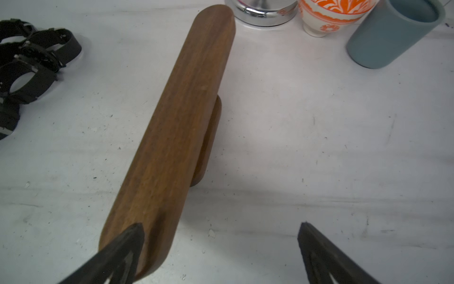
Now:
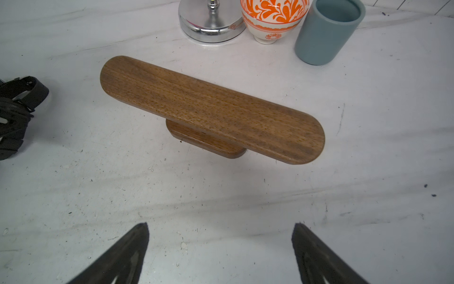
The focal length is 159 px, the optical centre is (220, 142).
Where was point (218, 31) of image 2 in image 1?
[265, 14]
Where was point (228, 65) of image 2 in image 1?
[272, 52]
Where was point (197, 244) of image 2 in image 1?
[226, 234]
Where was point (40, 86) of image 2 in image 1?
[73, 42]
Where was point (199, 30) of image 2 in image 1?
[245, 8]
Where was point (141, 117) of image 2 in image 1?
hidden
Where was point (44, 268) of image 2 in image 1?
[64, 230]
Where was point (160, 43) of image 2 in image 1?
hidden
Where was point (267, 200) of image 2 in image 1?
[304, 201]
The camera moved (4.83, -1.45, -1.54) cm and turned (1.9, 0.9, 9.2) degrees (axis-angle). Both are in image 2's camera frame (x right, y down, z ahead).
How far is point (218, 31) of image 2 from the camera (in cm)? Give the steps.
In image 1: (265, 14)
Lens distortion: small, but non-square pixels can throw off triangulation
Estimated depth ≈ 30.7 cm
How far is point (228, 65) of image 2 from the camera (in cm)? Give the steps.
In image 1: (272, 52)
Lens distortion: small, but non-square pixels can throw off triangulation
Estimated depth ≈ 29.9 cm
